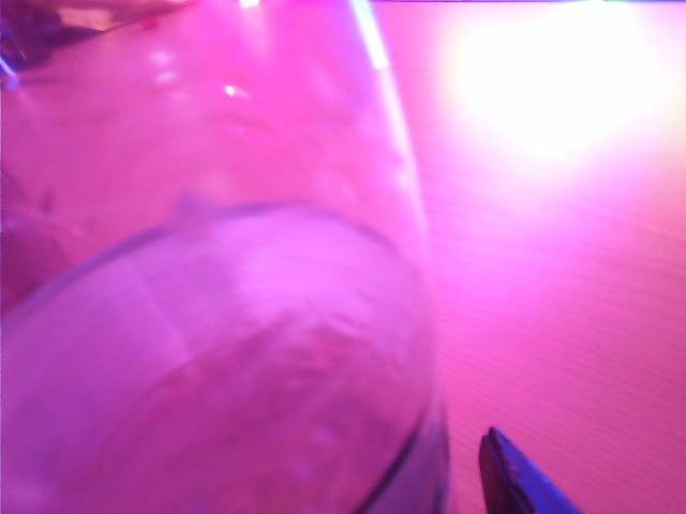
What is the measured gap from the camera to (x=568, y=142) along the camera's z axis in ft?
1.051

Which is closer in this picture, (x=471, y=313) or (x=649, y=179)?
(x=471, y=313)

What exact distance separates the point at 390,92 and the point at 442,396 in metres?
0.308

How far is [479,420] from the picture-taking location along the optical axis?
185 mm

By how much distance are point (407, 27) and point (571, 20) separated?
0.582ft

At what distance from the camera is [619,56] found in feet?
1.334

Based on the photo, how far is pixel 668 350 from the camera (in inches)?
7.57

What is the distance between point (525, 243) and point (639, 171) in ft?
0.299

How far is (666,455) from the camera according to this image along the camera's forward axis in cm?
16.2

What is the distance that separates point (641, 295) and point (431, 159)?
0.538ft

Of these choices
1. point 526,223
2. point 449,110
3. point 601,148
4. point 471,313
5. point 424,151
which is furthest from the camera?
point 449,110

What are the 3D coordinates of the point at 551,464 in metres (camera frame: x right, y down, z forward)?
(0.069, 0.072, 0.168)

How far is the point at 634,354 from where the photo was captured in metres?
0.194

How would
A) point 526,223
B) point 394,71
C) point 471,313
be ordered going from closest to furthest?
point 471,313
point 526,223
point 394,71

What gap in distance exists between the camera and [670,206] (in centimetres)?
25.6

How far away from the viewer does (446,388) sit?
0.650 ft

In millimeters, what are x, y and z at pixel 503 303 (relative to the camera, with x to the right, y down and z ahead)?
(72, 22, 227)

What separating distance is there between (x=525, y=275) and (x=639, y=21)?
1.203ft

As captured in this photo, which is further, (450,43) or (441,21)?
(441,21)

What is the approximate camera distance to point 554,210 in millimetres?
271

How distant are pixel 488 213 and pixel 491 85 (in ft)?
0.588

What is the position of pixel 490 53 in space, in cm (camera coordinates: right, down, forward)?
(13.4, -19.2, 46.3)

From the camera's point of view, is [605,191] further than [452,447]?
Yes
